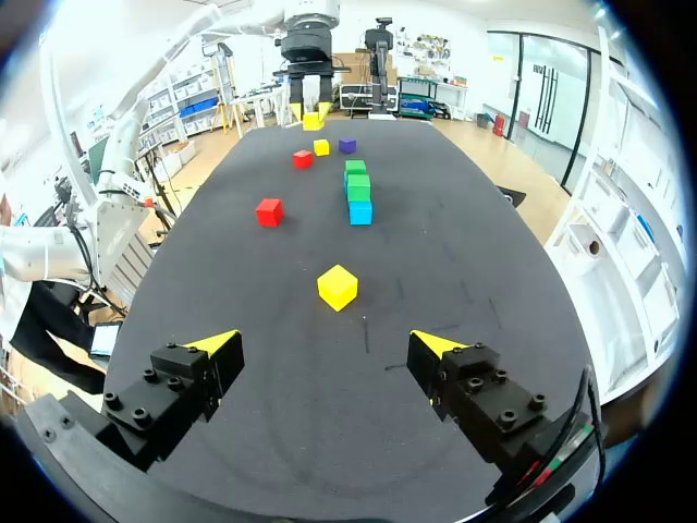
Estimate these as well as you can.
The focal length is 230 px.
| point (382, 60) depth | 68.1 inches. |
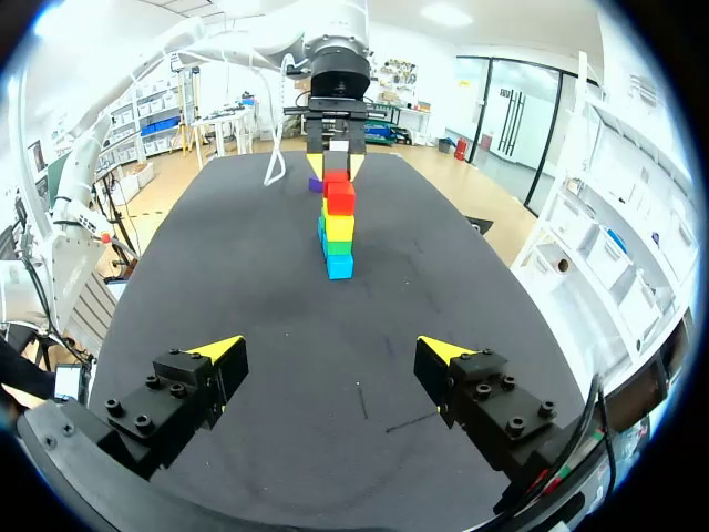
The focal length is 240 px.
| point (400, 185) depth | 22.4 inches. |
